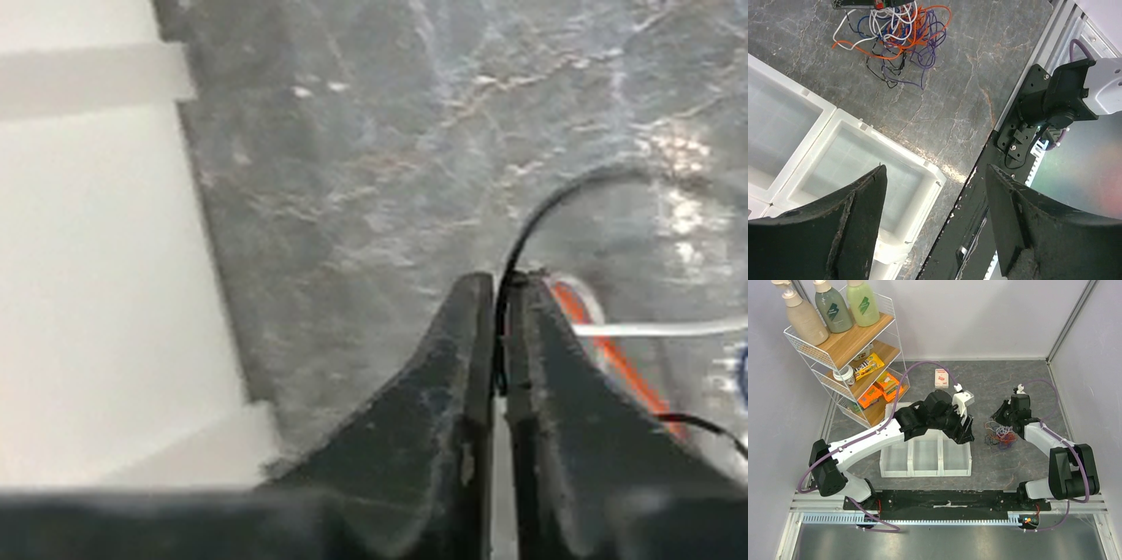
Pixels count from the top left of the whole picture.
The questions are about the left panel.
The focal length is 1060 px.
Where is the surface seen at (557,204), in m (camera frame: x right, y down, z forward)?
(0.037, -0.015, 0.210)

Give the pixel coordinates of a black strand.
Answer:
(586, 182)

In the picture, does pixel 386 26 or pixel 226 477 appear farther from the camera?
pixel 226 477

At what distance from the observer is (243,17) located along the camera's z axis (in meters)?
0.248

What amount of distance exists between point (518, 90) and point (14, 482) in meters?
0.123

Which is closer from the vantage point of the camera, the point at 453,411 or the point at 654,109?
the point at 453,411

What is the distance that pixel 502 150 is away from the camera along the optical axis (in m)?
0.215

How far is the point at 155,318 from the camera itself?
25.2 cm

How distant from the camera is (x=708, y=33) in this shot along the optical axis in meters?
0.183

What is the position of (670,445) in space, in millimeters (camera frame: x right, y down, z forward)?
(25, 14, 87)

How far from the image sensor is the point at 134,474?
23.9 centimetres

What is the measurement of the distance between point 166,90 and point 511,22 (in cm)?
8.8

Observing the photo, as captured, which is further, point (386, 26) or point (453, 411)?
point (386, 26)

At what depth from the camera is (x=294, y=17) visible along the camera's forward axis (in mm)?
239

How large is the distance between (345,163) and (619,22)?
2.91 inches

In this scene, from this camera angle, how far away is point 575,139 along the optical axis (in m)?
0.204

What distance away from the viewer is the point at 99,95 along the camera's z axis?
23.8 cm

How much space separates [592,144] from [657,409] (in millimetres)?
54
